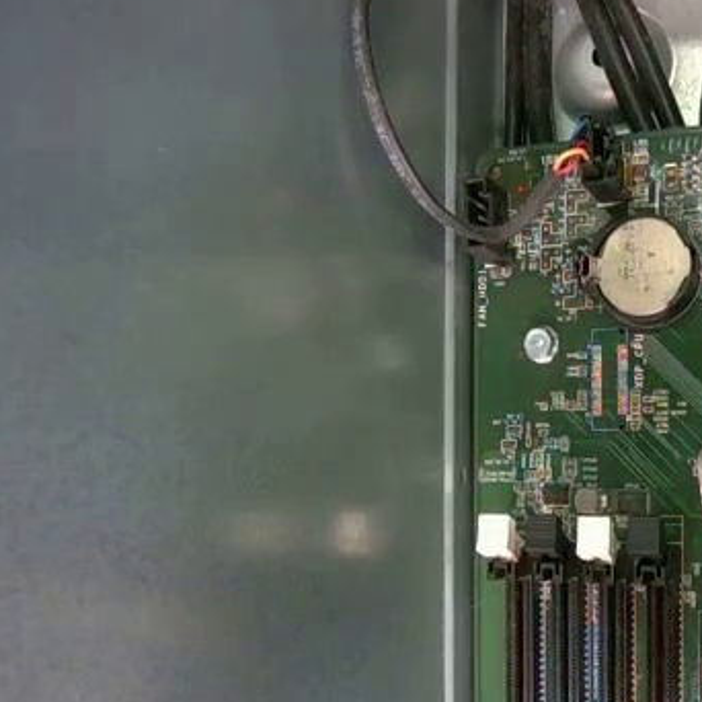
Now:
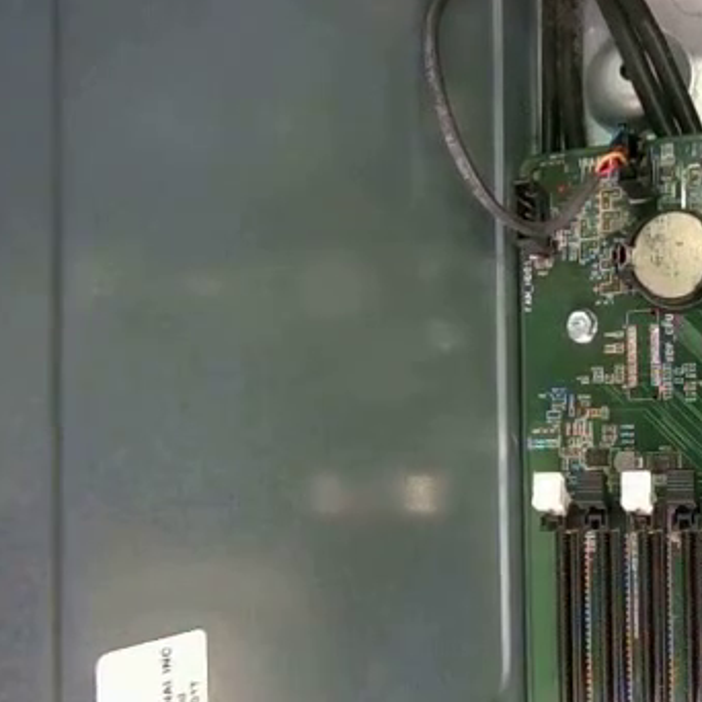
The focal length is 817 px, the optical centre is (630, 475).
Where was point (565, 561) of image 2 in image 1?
[516, 611]
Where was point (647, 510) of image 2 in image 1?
[607, 559]
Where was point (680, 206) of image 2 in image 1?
[653, 211]
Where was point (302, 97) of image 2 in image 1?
[183, 76]
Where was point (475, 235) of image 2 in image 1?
[418, 239]
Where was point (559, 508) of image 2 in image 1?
[507, 554]
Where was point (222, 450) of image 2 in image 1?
[52, 510]
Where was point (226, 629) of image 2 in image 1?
out of view
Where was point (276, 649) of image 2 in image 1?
out of view
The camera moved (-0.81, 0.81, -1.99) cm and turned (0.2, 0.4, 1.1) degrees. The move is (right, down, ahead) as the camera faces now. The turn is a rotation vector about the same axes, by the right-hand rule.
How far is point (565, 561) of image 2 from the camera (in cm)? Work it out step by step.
In image 1: (516, 611)
Lens distortion: small
Corrected for the turn = (516, 611) rotated by (-0.2, -0.4, -1.1) degrees = (513, 616)
Parallax in y = 616 − 561 = 55 px
Pixels from centre = 616 − 475 = 141 px
Depth = (focal length × move down − pixels from centre × move ahead) / parallax = (817 × 0.81 − 141 × (-1.99)) / 55 = (661.77 − (-280.59)) / 55 = 942.36 / 55 = 17.1 cm
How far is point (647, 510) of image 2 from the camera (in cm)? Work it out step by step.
In image 1: (607, 559)
Lens distortion: small
Corrected for the turn = (607, 559) rotated by (-0.2, -0.4, -1.1) degrees = (603, 562)
Parallax in y = 562 − 510 = 52 px
Pixels from centre = 562 − 475 = 87 px
Depth = (focal length × move down − pixels from centre × move ahead) / parallax = (817 × 0.81 − 87 × (-1.99)) / 52 = (661.77 − (-173.13)) / 52 = 834.9 / 52 = 16.1 cm
